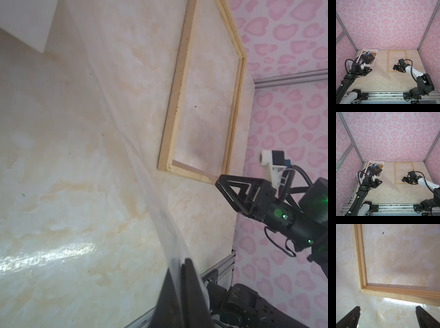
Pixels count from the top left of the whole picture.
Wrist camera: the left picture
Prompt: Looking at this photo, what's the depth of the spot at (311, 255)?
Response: Approx. 0.308 m.

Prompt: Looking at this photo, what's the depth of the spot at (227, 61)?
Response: Approx. 0.539 m.

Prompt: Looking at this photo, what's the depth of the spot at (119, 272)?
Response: Approx. 0.294 m.

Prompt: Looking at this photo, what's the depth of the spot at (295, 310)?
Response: Approx. 0.645 m.

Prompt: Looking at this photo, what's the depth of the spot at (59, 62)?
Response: Approx. 0.205 m.

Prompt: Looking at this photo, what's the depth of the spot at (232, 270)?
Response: Approx. 0.781 m.

